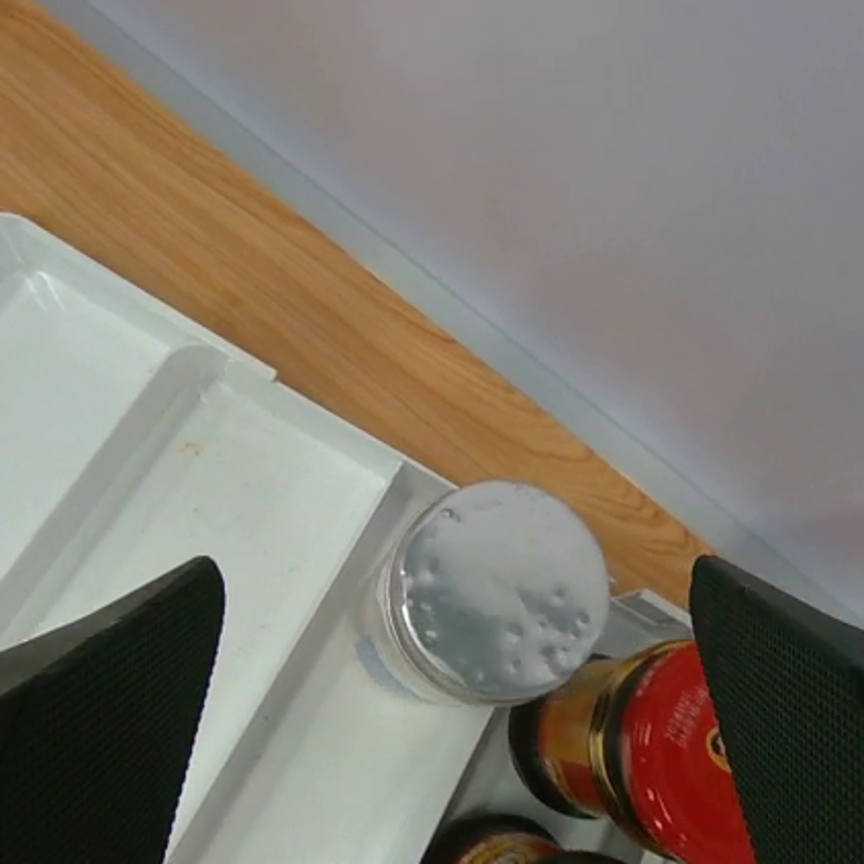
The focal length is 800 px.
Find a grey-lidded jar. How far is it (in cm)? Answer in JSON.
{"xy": [487, 599], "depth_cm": 20.1}
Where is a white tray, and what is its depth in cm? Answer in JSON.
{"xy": [37, 440], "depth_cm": 33.0}
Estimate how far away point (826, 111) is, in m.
0.22
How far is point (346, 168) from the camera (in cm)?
38.3
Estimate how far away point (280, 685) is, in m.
0.32
